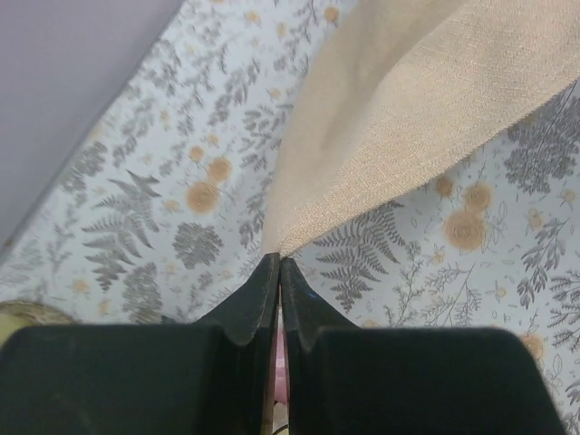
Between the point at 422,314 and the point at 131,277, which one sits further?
the point at 131,277

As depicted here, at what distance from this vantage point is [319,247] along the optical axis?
0.420 meters

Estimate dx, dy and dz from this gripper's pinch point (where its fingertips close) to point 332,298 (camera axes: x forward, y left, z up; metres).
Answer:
(0.261, -0.058, -0.072)

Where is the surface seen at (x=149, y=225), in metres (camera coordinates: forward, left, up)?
(0.448, 0.169, -0.006)

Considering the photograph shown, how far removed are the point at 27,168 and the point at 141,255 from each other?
0.177 meters

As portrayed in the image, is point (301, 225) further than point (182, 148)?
No

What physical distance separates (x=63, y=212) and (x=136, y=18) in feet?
0.881

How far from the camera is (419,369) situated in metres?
0.031

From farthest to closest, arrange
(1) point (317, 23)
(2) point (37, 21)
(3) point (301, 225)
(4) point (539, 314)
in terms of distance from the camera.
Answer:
(1) point (317, 23) > (4) point (539, 314) > (2) point (37, 21) > (3) point (301, 225)

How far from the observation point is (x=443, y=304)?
15.56 inches

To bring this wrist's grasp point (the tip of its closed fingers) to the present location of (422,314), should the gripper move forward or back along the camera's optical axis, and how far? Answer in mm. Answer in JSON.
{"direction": "forward", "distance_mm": 247}

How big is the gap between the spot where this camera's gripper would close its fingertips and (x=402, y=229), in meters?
0.297

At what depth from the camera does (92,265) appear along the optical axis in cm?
44.9

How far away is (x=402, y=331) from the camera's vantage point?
3.4 centimetres

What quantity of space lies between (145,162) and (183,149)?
5.3cm

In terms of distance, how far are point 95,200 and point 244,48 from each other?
27.9 centimetres

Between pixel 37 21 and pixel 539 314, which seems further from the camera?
pixel 539 314

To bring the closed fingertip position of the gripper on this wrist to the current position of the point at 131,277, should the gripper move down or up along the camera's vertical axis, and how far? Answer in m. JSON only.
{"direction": "down", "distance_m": 0.053}

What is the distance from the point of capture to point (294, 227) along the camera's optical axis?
0.141 meters

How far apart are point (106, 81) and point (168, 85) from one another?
80mm

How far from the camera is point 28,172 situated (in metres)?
0.440

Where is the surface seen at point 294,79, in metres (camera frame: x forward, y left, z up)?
(0.452, -0.015, 0.180)

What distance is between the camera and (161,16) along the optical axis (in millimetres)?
480

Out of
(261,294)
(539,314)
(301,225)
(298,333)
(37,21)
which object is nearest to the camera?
(298,333)

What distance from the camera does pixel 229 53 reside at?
46.8 centimetres

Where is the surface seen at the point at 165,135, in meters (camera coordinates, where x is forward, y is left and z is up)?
(0.462, 0.153, 0.111)

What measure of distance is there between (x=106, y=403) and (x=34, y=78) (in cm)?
46.8
